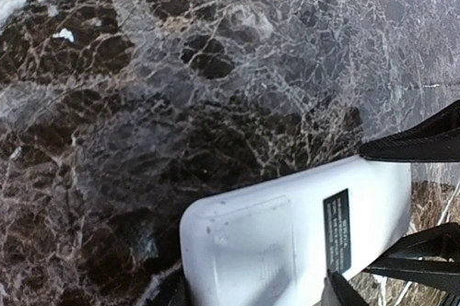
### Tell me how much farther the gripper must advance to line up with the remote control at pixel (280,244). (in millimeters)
To be level with the remote control at pixel (280,244), the gripper must still advance 10 mm.

